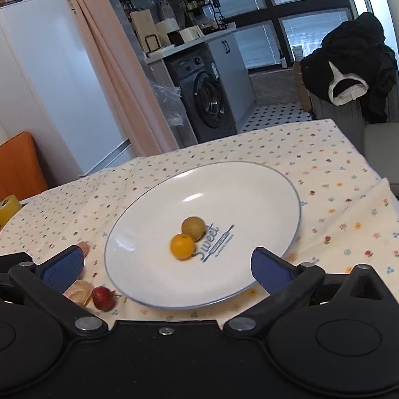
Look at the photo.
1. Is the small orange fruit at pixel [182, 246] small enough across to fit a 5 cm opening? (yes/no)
yes
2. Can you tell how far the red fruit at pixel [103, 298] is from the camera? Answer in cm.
23.8 cm
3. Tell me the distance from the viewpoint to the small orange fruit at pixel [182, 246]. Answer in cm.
25.9 cm
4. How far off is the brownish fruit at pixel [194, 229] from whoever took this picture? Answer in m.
0.271 m
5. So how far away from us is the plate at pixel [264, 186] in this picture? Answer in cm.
27.3 cm
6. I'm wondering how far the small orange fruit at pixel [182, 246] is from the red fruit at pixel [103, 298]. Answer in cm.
9.6 cm
